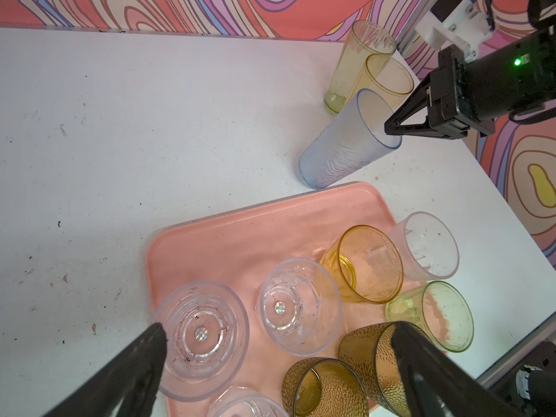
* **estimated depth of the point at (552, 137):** 47.9 centimetres
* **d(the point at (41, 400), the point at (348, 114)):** 42.3 centimetres
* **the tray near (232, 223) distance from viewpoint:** 33.4 centimetres
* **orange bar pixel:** can't see any orange bar
